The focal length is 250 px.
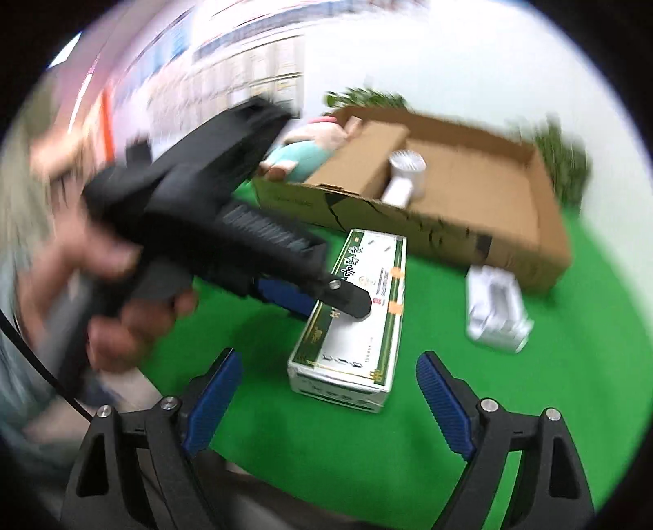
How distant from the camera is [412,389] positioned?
16.6 cm

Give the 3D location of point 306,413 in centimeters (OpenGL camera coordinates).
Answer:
(-1.5, -9.1, -15.3)

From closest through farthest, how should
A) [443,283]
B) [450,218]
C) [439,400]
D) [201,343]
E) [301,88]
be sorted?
1. [439,400]
2. [201,343]
3. [443,283]
4. [450,218]
5. [301,88]

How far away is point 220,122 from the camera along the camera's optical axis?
12.3cm

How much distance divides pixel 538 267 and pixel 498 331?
0.310ft

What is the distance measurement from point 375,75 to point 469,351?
1405 millimetres

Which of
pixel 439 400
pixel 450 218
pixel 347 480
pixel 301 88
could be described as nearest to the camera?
pixel 439 400

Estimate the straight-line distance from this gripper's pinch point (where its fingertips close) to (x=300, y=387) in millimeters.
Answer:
53

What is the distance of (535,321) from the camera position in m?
0.21

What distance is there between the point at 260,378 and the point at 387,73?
1435 mm

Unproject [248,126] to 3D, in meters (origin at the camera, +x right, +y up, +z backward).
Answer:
(-0.050, 0.096, -0.130)

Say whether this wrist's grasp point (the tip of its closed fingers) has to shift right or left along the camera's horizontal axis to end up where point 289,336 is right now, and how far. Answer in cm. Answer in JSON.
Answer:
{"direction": "left", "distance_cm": 3.4}

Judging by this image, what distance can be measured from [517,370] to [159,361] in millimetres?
319

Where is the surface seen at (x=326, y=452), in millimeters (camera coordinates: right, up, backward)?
(-1, -109, -130)

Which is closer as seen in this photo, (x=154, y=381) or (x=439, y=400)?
(x=439, y=400)

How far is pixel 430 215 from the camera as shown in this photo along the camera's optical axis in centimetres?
23.3

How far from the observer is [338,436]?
5.49 inches

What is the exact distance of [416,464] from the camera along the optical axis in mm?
120

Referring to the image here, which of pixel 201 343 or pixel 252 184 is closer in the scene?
pixel 201 343

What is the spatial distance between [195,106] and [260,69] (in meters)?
0.83

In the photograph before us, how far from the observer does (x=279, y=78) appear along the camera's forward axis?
124.1 centimetres

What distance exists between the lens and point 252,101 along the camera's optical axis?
137mm

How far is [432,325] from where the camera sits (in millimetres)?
213

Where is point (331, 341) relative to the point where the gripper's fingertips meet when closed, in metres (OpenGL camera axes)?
(0.001, -0.006, -0.038)

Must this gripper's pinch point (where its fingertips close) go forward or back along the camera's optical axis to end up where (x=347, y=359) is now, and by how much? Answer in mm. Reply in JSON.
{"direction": "forward", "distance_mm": 27}

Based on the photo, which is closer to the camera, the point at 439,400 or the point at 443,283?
the point at 439,400

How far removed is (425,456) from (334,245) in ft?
0.82
